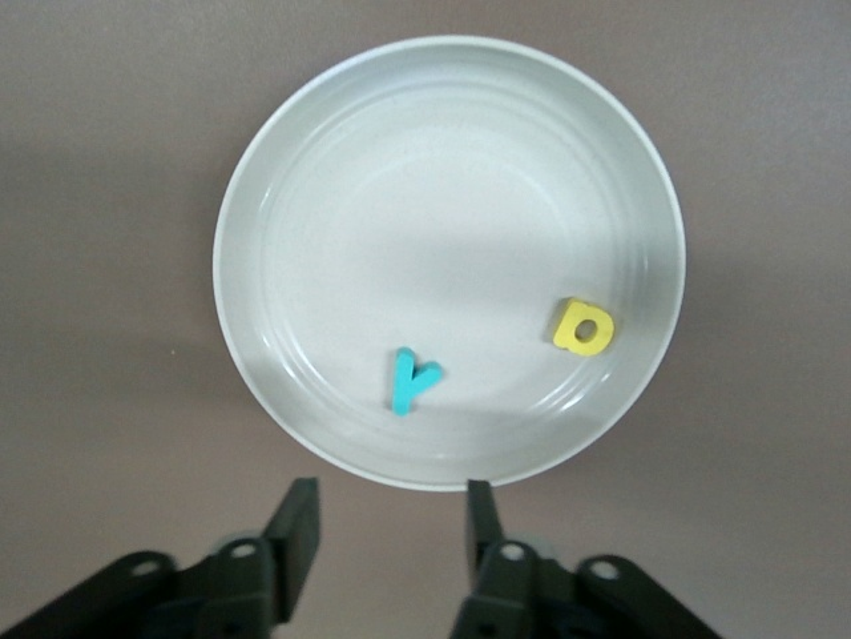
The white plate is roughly 197 mm across.
